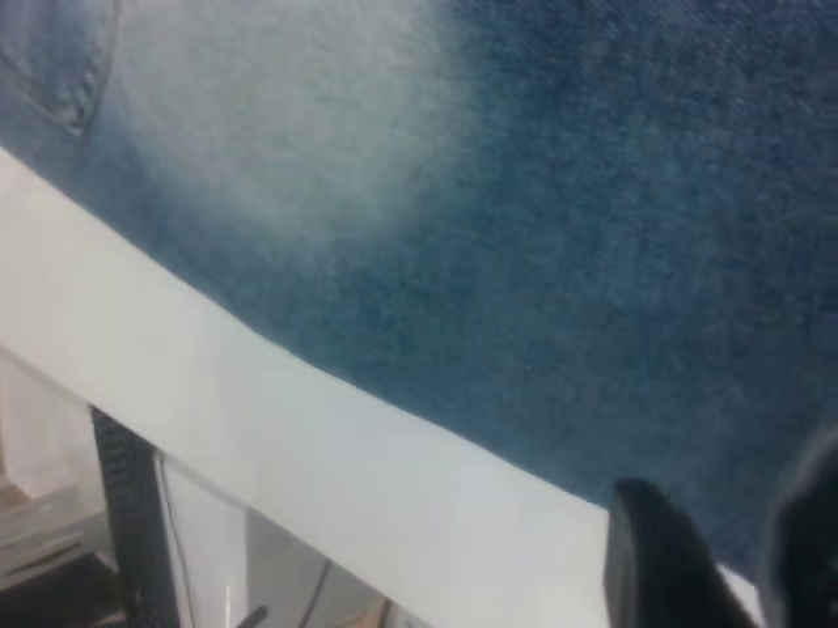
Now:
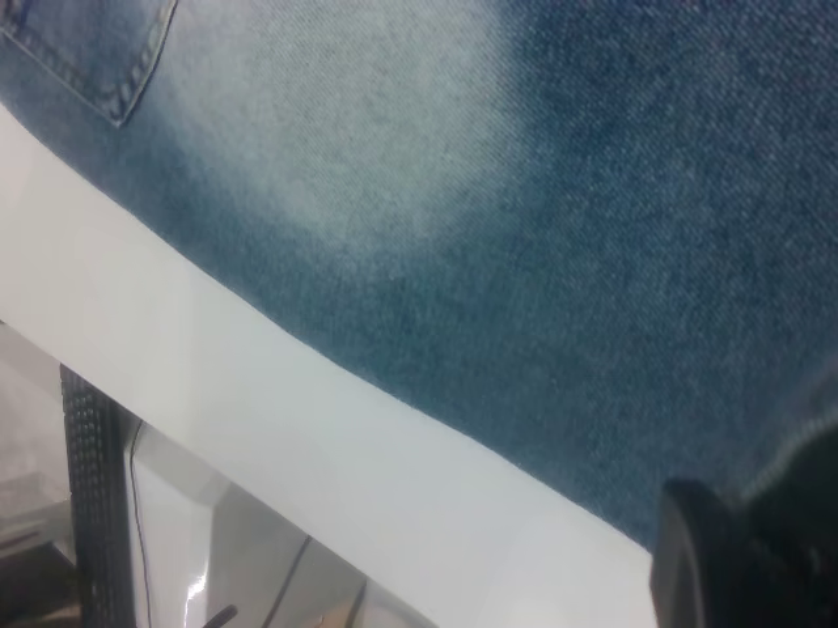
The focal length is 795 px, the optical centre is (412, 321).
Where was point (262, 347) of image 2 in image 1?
[240, 350]
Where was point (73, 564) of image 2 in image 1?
[116, 572]
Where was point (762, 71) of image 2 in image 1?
[723, 5]
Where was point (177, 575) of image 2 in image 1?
[215, 576]
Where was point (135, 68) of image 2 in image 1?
[88, 72]
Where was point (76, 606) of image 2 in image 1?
[121, 613]
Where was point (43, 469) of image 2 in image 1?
[79, 482]
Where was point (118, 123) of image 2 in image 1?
[78, 131]
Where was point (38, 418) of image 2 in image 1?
[70, 431]
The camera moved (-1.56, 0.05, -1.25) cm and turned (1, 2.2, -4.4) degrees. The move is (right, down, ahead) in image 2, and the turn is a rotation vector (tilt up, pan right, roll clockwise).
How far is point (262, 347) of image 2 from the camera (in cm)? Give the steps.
Match in image 1: (240, 350)
Lens distortion: small
Corrected for the turn = (240, 350) rotated by (-1, -2.2, 4.4) degrees = (205, 350)
Parallax in x = 205 − 262 = -57 px
Pixels from centre = 205 − 412 = -207 px
Depth = (focal length × move right − pixels from centre × move ahead) ÷ parallax = (795 × (-1.56) − (-207) × (-1.25)) ÷ (-57) = (-1240.2 − 258.75) ÷ (-57) = -1498.95 ÷ (-57) = 26.3 cm
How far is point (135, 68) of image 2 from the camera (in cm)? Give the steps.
Match in image 1: (88, 72)
Lens distortion: small
Corrected for the turn = (88, 72) rotated by (-1, -2.2, 4.4) degrees = (74, 58)
Parallax in x = 74 − 135 = -61 px
Pixels from centre = 74 − 412 = -338 px
Depth = (focal length × move right − pixels from centre × move ahead) ÷ parallax = (795 × (-1.56) − (-338) × (-1.25)) ÷ (-61) = (-1240.2 − 422.5) ÷ (-61) = -1662.7 ÷ (-61) = 27.3 cm
